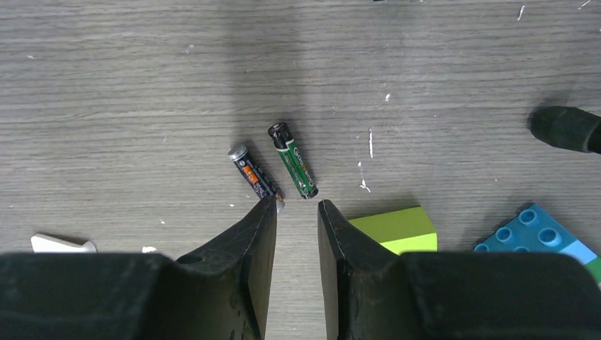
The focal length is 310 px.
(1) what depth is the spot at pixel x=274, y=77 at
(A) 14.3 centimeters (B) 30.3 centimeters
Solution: A
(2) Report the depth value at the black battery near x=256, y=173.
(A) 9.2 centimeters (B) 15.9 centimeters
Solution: B
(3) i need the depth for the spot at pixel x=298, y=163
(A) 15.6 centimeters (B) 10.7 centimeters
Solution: A
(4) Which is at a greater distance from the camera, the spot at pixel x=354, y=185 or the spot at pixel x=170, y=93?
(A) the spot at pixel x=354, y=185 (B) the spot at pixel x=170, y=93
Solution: A
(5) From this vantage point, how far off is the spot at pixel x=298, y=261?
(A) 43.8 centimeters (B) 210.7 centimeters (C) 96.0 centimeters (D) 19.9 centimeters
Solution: D
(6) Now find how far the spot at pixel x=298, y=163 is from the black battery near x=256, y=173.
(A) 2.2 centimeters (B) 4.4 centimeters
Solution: A
